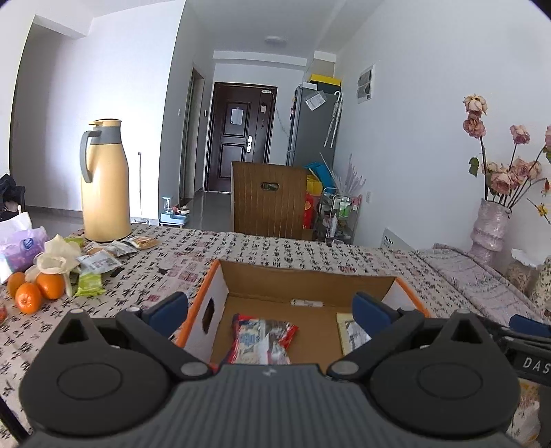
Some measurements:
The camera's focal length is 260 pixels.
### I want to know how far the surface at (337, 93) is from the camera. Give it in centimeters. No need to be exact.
Close to 273 centimeters.

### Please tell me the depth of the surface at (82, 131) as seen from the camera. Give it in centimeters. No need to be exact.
Approximately 227 centimeters.

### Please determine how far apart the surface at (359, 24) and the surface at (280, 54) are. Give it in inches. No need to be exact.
About 79 inches.

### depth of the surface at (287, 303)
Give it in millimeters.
Around 432 millimeters.

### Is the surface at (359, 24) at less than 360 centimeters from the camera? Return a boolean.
true

